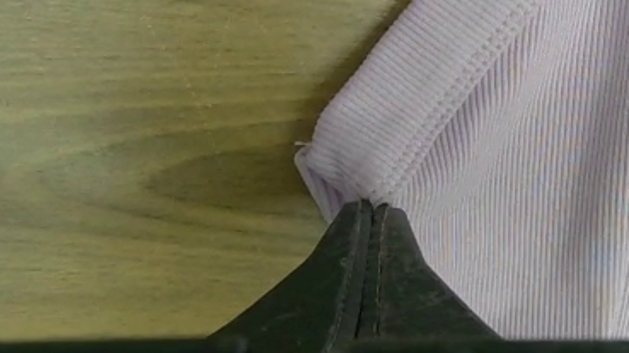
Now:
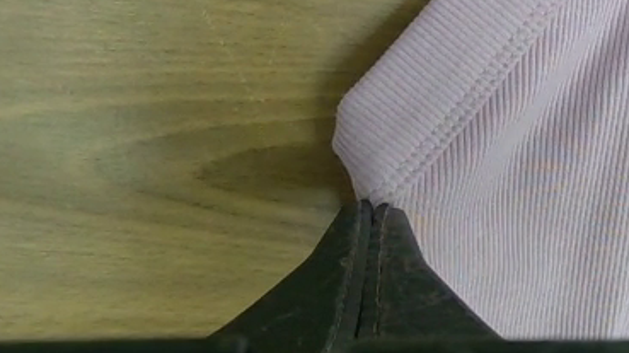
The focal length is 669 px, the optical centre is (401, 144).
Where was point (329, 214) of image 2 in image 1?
[292, 219]
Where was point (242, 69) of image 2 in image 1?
[187, 74]
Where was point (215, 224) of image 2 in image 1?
[167, 234]
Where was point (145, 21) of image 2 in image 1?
[82, 27]
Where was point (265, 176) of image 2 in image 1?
[216, 184]
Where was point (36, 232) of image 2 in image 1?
out of view
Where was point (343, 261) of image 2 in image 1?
on the gripper
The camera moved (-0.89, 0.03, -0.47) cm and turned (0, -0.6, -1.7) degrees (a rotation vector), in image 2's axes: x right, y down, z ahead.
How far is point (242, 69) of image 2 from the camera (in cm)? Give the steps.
In image 1: (187, 74)
Lens distortion: small
Corrected for the turn = (187, 74) rotated by (0, 0.6, 1.7) degrees = (197, 68)
Disparity in x = 197 - 242 = -45 px
Pixels from centre = 197 - 401 = -204 px
Depth = (focal length · move right - pixels from centre · move ahead) / disparity = (669 · (-0.89) - (-204) · (-0.47)) / (-45) = (-595.41 - 95.88) / (-45) = -691.29 / (-45) = 15.4 cm
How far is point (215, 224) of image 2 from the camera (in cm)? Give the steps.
In image 1: (167, 234)
Lens distortion: small
Corrected for the turn = (167, 234) rotated by (0, 0.6, 1.7) degrees = (172, 227)
Disparity in x = 172 - 215 = -43 px
Pixels from centre = 172 - 401 = -229 px
Depth = (focal length · move right - pixels from centre · move ahead) / disparity = (669 · (-0.89) - (-229) · (-0.47)) / (-43) = (-595.41 - 107.63) / (-43) = -703.04 / (-43) = 16.3 cm
